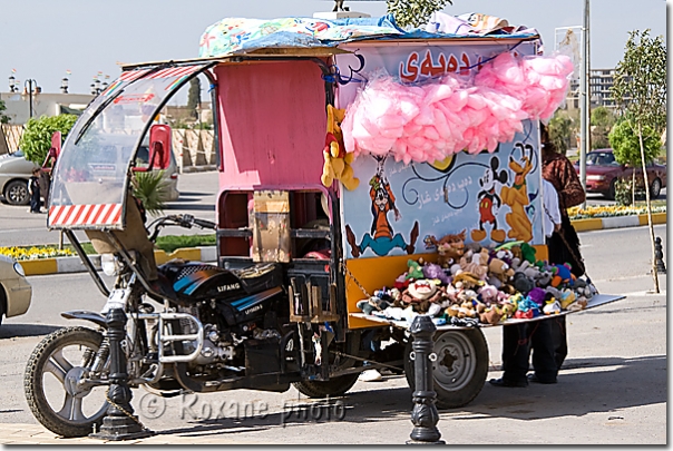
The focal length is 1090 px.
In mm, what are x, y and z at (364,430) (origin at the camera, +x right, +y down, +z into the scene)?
(187, 1353, 7195)

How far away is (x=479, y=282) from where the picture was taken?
7527 millimetres

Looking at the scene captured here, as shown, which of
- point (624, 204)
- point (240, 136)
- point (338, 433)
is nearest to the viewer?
point (338, 433)

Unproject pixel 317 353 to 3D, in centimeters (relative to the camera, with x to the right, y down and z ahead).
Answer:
(-14, 90, 768)

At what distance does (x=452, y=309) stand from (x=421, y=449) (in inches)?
62.0

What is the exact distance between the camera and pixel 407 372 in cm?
763

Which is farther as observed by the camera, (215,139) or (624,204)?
(624,204)

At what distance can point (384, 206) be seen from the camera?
757 cm

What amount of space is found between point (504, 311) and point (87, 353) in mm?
2793

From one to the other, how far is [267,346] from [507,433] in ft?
5.66

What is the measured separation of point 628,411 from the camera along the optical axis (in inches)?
300

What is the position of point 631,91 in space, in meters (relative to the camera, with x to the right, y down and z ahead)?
(3.84, -1.74, 14.20)

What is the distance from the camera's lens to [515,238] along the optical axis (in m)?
8.25

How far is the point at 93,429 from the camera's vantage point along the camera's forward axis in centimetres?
698

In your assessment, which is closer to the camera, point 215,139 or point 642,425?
point 642,425

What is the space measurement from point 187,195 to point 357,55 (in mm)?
24721

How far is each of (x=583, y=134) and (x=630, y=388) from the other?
16.7 meters

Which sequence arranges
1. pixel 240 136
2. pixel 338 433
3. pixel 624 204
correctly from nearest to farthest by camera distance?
1. pixel 338 433
2. pixel 240 136
3. pixel 624 204

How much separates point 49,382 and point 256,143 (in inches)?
95.4

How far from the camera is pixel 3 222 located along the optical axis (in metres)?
23.9

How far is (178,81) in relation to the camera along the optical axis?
7.07 meters

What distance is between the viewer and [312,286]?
7449mm

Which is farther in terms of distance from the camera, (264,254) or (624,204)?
(624,204)
